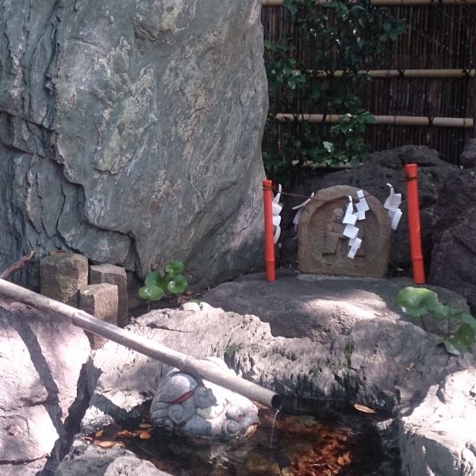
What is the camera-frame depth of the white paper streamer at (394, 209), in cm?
523.0
